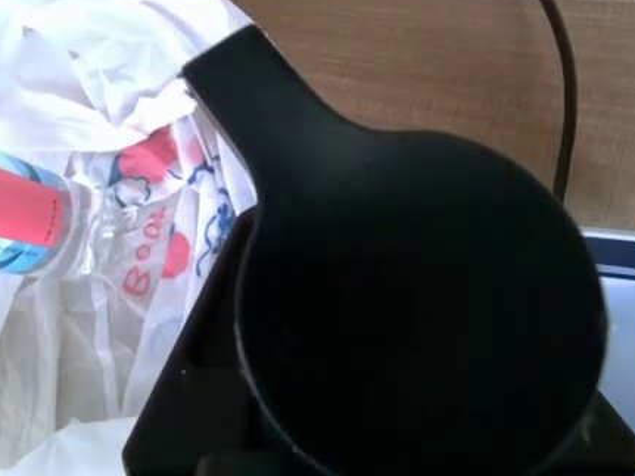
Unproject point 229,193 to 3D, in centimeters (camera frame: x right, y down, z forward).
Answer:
(-4.7, -2.4, 25.3)

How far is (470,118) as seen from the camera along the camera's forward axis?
0.233 metres

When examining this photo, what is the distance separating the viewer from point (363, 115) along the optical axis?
0.821 feet

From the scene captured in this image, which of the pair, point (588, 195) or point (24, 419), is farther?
point (24, 419)

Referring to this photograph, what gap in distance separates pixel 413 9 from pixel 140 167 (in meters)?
0.178

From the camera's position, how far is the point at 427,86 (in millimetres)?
243

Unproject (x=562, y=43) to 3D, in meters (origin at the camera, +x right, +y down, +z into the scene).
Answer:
(0.113, -0.090, 0.224)

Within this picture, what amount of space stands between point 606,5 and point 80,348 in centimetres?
32.4

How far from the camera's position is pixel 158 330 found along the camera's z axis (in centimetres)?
25.5

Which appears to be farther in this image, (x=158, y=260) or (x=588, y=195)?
(x=158, y=260)

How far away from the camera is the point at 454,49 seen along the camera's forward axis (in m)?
0.242

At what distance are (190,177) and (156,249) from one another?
0.150ft

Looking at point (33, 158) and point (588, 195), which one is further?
point (33, 158)

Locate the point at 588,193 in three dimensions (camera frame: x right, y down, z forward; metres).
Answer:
(0.118, -0.019, 0.211)

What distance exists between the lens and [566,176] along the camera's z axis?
0.700ft

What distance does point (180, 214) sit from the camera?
0.274 m

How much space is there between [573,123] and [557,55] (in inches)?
1.41

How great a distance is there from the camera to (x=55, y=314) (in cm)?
27.3

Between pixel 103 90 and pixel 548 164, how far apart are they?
0.226 m

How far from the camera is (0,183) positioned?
20.4cm

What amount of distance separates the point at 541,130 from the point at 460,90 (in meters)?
0.043
